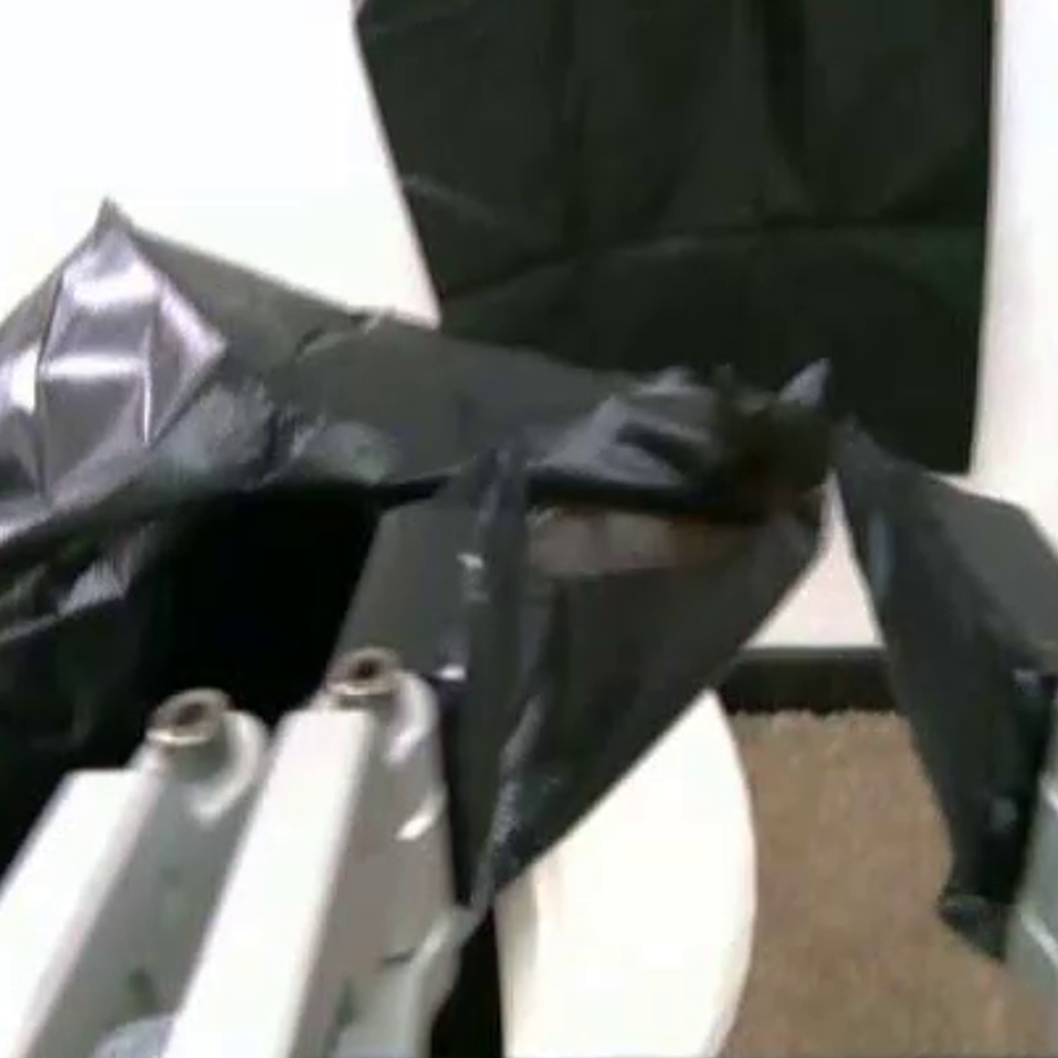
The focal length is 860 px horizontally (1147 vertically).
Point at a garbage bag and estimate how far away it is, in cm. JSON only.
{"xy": [685, 88], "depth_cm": 41.5}
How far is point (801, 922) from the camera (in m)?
0.580
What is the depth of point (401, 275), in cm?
54.4
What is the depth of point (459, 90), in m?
0.435
